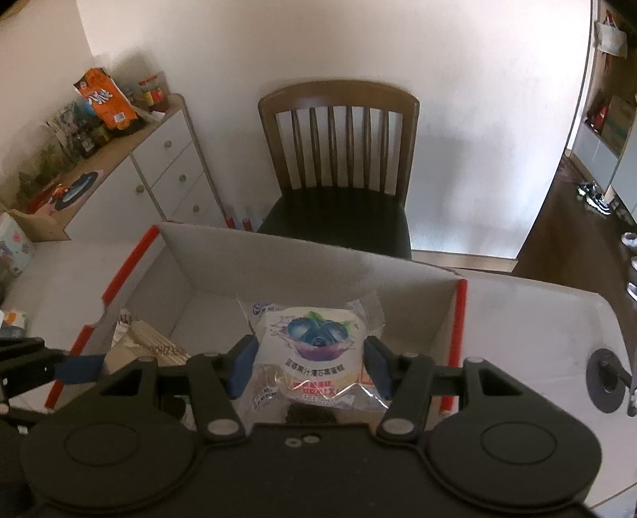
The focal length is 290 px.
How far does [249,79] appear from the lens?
74.0 cm

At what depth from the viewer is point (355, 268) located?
21.6 centimetres

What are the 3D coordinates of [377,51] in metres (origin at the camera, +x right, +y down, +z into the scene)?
(0.174, -0.587, 0.619)

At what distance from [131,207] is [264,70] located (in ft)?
1.770

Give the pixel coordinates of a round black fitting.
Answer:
(607, 381)

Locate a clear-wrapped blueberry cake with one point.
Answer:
(315, 347)

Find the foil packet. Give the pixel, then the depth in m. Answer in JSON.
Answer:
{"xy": [147, 339], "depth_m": 0.173}

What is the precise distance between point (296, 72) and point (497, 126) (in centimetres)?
62.2

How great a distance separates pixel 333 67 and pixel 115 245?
2.308 ft

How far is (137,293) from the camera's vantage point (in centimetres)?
24.5

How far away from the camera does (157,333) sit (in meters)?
0.178

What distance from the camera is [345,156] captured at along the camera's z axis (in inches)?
34.87

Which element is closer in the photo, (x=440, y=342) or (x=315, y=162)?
(x=440, y=342)

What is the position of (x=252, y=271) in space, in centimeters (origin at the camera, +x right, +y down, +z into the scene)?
(-5.4, -0.1, 26.5)

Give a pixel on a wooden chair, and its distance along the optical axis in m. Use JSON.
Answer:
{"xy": [339, 167], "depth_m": 0.921}

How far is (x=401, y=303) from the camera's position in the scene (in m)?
0.227

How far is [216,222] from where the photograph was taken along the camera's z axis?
114.1cm

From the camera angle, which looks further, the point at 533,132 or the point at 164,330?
the point at 533,132

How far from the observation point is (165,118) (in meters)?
0.743

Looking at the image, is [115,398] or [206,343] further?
[206,343]

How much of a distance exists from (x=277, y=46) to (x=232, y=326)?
76.8 cm
